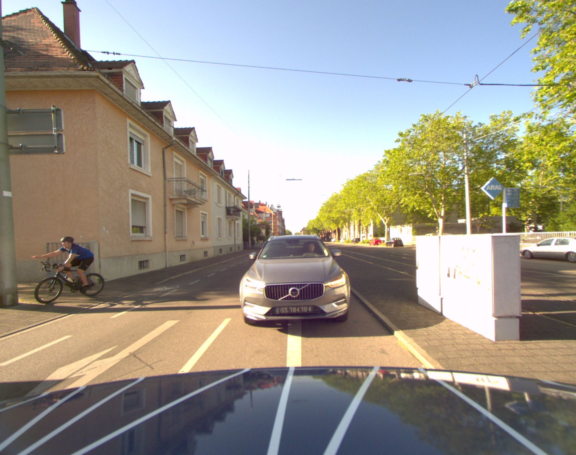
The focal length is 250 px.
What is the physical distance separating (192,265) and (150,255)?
3.80m

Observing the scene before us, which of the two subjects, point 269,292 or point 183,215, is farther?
point 183,215

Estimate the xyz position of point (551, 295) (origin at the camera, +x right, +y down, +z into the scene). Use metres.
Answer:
(6.45, 1.68, 5.92)

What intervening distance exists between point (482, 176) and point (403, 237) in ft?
76.0

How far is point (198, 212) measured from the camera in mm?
19086

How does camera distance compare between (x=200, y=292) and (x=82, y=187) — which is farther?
(x=82, y=187)

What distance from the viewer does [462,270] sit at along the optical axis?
145 inches

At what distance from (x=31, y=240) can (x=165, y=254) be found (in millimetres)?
5394

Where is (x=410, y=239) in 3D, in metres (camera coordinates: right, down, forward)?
(20.76, 2.13, 41.87)

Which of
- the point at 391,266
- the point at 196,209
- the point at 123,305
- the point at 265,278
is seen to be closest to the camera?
the point at 265,278

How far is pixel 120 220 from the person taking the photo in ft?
35.0

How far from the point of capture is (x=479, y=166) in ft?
86.6

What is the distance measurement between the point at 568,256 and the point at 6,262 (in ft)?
77.5

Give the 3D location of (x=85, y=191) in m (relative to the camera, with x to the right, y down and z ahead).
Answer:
(-7.45, -1.29, 9.44)

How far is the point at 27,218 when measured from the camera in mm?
9358

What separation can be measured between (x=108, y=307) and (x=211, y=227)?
15.4 m

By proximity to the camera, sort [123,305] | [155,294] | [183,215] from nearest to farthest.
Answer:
[123,305] < [155,294] < [183,215]

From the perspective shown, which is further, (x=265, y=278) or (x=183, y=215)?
(x=183, y=215)

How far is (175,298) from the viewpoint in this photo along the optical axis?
7.54m

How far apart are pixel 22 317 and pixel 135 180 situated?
7.33 m

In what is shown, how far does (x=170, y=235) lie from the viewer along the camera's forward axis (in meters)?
14.8

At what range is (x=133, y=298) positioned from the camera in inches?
312

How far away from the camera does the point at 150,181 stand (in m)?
13.0
